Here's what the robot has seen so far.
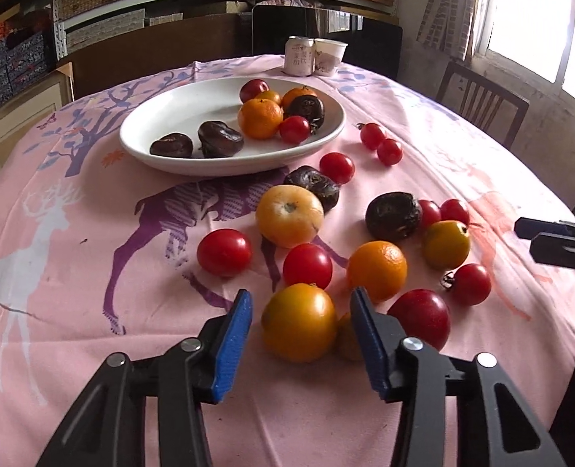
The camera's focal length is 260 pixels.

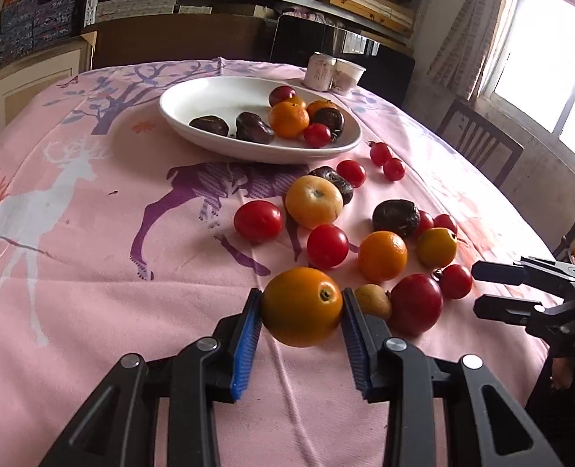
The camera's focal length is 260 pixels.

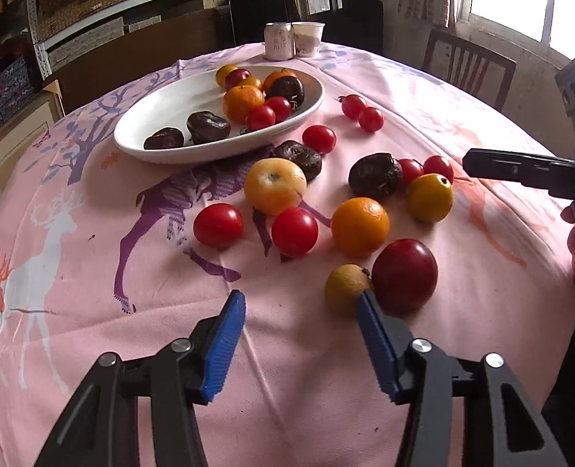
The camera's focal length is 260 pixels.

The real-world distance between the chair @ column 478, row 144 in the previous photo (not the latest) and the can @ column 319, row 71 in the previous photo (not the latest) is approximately 73 centimetres.
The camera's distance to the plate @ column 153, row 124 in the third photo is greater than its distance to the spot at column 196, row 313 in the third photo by 14 centimetres.
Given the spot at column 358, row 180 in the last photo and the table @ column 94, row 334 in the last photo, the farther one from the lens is the spot at column 358, row 180 in the last photo.
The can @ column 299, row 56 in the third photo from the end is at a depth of 45 centimetres.
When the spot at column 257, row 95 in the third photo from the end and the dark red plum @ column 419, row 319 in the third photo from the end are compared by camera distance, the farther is the spot at column 257, row 95 in the third photo from the end.
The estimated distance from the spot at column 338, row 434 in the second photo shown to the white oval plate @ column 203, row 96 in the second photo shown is 40 centimetres.
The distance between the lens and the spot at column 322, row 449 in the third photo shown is 9 centimetres.
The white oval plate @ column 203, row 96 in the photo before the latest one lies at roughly 32 centimetres from the camera.
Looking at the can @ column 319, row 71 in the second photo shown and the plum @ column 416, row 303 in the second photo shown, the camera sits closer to the plum.
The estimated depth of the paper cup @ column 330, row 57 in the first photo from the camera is 47 centimetres.
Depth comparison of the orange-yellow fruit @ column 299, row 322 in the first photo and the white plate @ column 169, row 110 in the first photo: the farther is the white plate.
